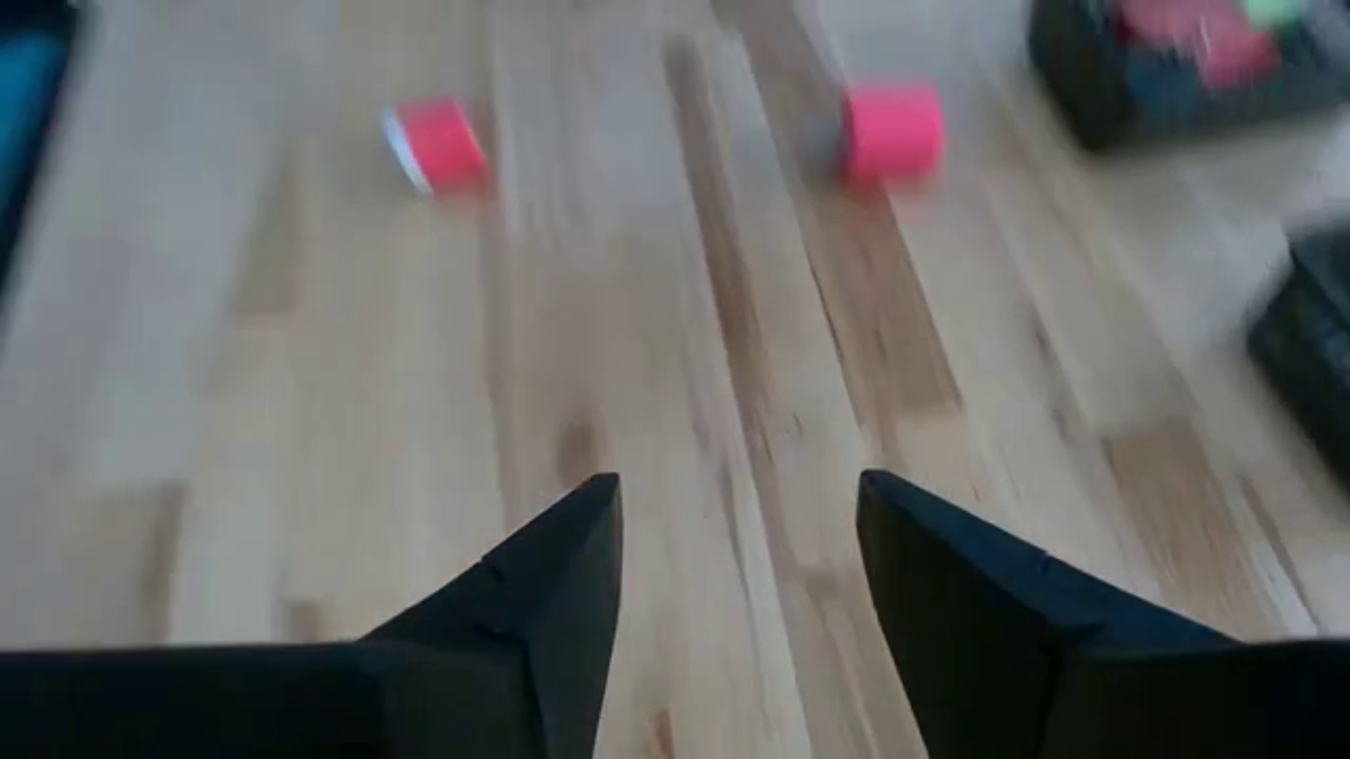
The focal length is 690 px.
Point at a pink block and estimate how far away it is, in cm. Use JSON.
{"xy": [893, 114], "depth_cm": 29.1}
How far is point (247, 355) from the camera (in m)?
0.294
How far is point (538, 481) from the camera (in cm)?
26.4
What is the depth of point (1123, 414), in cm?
26.5
